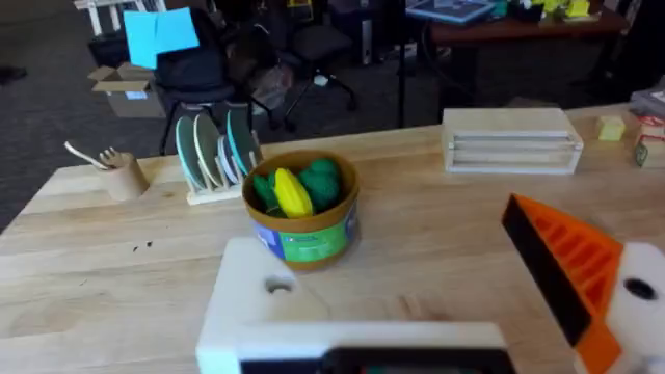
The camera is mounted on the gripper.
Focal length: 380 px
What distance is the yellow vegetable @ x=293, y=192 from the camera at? Estimated at 43.3 centimeters.
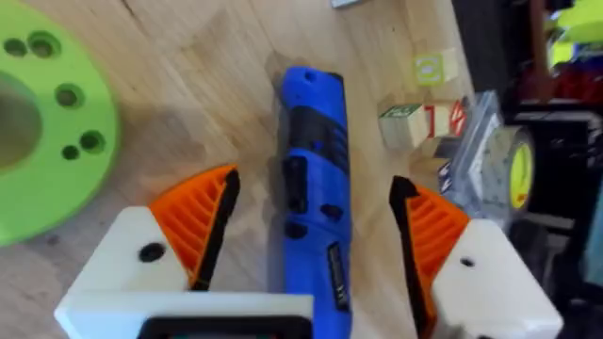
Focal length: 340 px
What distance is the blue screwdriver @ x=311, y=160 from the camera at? Estimated at 20.9 centimeters.
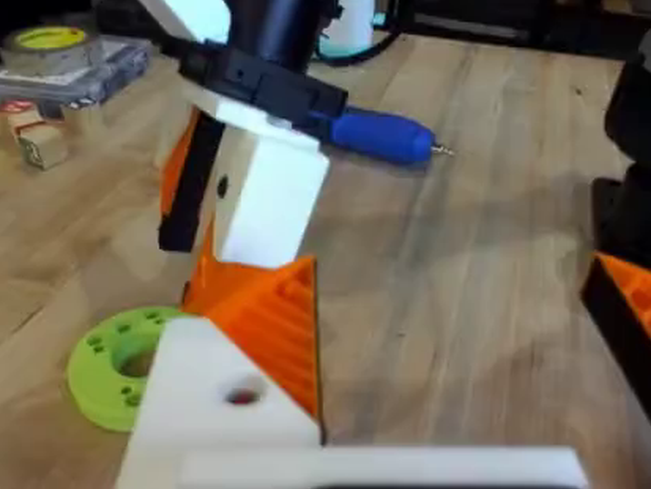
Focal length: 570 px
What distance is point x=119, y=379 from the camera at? Estimated at 33.4 centimeters.
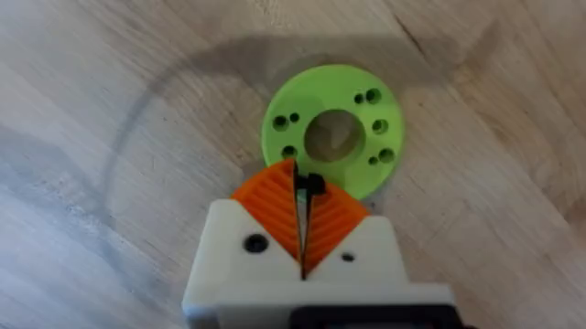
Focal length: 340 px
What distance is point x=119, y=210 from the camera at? Estimated at 22.2 centimeters.
